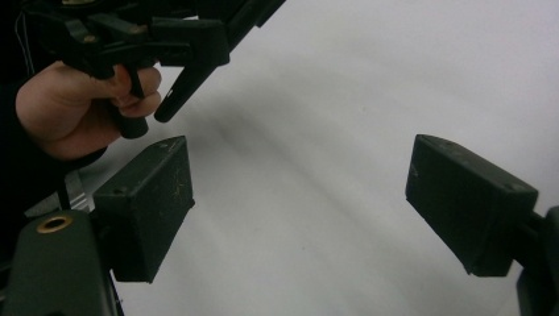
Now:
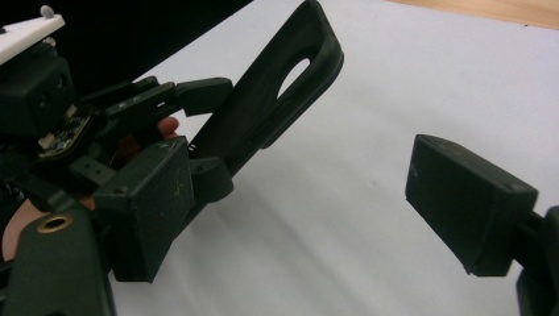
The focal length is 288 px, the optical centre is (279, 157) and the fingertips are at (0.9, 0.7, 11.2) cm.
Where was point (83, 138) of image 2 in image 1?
[103, 3]
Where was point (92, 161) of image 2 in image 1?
[115, 18]
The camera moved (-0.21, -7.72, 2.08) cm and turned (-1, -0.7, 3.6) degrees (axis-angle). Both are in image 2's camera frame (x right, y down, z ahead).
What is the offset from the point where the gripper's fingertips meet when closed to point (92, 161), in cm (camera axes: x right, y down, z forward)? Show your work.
Same point in image 1: (115, 18)
Lens distortion: small
Corrected for the turn = (115, 18) rotated by (1, 0.7, -3.6) degrees = (110, 23)
Disparity in y = 23 - 161 = -138 px
Pixels from centre = 23 - 157 = -134 px
Depth = (focal length * move down - pixels from centre * move ahead) / disparity = (288 * (-7.72) - (-134) * 2.08) / (-138) = (-2223.36 - (-278.72)) / (-138) = -1944.64 / (-138) = 14.1 cm
Right of the camera = (x - centre x) * depth / focal length = (92 - 279) * 14.1 / 288 = -9.2 cm
Down from the camera = (y - centre y) * depth / focal length = (161 - 157) * 14.1 / 288 = 0.2 cm
From the fingertips = (right, down, depth) - fingertips = (-9.2, 0.2, 14.1) - (0.9, 0.7, 11.2) = (-10.1, -0.5, 2.9) cm
Would the fingertips close on that exact spot? no
